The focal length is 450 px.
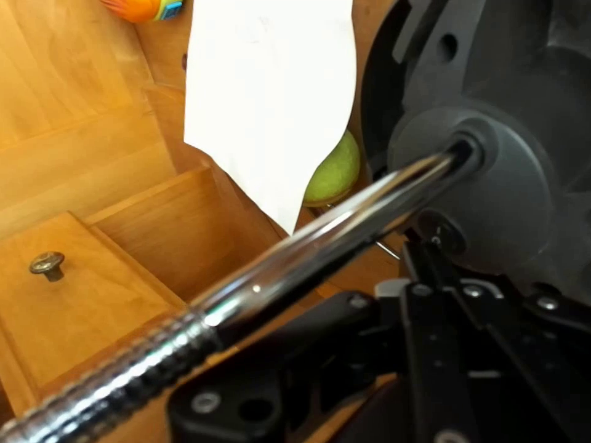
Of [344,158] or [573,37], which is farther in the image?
[344,158]

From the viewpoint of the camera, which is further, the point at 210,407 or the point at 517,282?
the point at 517,282

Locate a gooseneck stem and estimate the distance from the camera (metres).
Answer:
(321, 249), 0.111 metres

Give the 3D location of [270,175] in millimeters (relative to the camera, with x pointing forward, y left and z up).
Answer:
(307, 16, 31)

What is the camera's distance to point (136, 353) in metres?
0.091

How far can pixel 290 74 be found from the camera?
299 millimetres

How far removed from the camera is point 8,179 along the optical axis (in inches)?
19.20

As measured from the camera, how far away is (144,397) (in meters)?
0.090

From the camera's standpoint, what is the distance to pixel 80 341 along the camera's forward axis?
0.274m

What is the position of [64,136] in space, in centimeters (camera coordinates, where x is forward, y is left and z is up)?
(50.9, 24.5, 9.1)

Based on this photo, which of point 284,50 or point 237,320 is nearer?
point 237,320

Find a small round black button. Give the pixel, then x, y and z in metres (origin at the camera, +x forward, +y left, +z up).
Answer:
(446, 232), at (0.169, -0.058, -0.004)

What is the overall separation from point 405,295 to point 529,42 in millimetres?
112

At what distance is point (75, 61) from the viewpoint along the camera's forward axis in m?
0.496

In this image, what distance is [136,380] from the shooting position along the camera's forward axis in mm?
89

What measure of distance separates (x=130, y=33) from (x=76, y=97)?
9.2cm

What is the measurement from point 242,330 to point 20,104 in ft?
1.574

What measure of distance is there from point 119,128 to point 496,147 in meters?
0.488

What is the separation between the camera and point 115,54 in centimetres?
51.7
